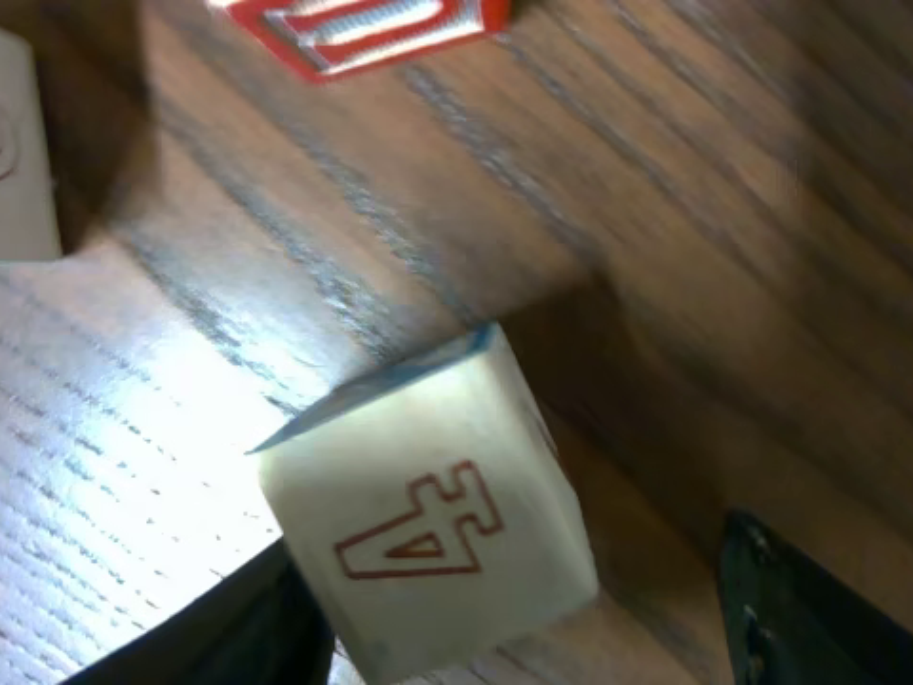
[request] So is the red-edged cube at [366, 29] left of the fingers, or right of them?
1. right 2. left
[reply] 2.
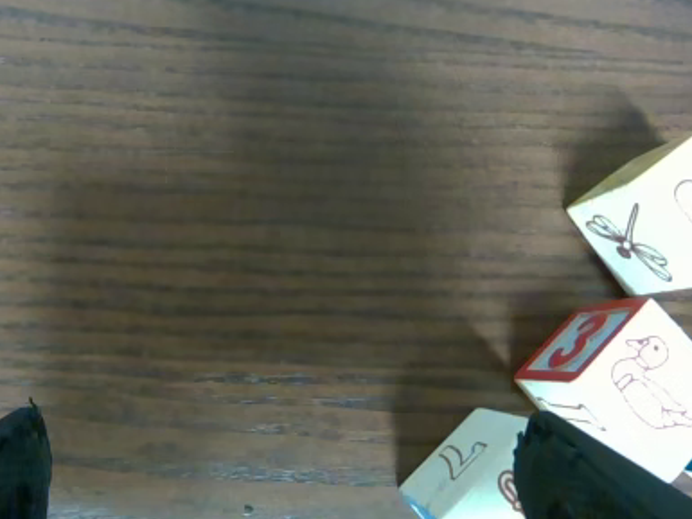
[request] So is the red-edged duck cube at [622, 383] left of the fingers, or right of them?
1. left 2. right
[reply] 2.
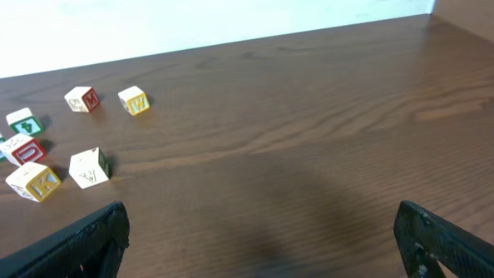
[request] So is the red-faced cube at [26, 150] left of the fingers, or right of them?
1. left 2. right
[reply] 1.
